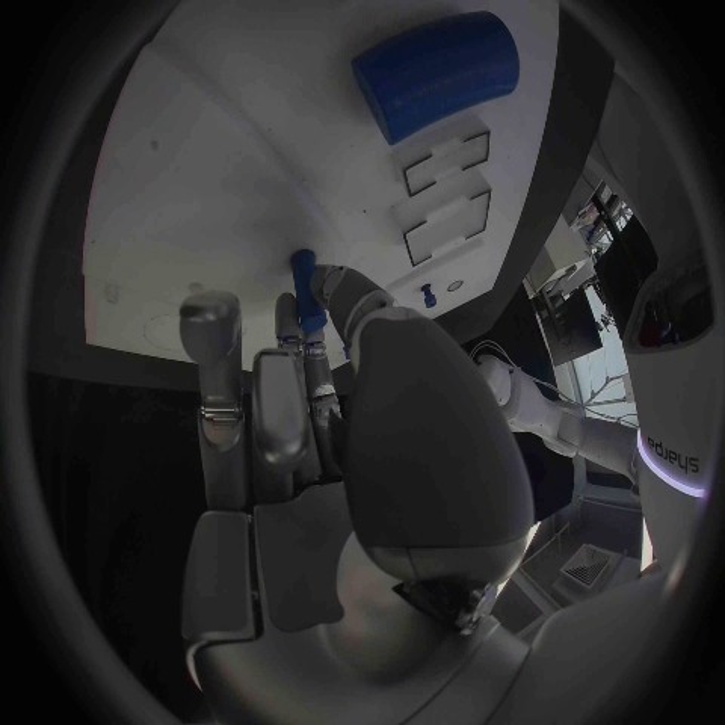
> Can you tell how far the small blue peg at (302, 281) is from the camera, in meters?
0.115
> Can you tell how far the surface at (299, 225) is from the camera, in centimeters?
10.2
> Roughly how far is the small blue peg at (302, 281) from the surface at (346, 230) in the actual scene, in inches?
1.8
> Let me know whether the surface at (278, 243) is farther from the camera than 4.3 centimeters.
yes
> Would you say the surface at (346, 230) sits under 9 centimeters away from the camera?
no
